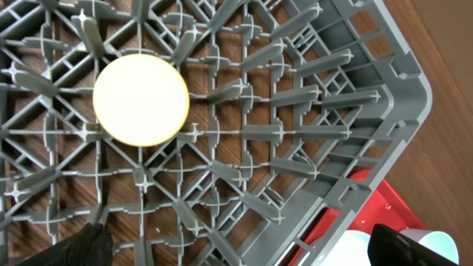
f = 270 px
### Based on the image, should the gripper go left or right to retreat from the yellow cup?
right

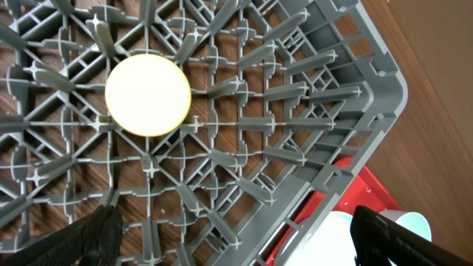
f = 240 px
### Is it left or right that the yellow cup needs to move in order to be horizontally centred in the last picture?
right

